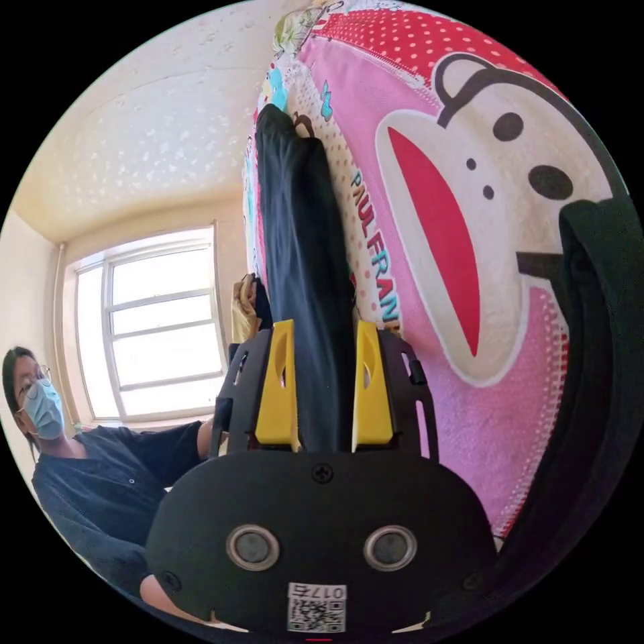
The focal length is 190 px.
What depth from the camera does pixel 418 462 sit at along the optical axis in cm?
4.5

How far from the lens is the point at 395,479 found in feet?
0.135

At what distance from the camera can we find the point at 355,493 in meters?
0.039

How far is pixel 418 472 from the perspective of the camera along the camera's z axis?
4.2cm

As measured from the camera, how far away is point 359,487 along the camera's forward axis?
1.59 inches

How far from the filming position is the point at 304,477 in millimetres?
43

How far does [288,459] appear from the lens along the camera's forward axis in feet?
0.156

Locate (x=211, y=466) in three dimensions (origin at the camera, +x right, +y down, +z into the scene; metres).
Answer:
(-0.034, 0.043, 0.043)

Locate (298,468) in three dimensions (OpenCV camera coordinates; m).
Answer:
(-0.006, 0.041, 0.045)

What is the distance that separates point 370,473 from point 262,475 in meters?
0.031

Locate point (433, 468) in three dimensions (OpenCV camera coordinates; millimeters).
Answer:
(36, 44, 42)

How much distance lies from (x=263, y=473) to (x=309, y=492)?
14 millimetres

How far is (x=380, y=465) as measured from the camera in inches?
1.78

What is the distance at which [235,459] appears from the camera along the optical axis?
0.151ft
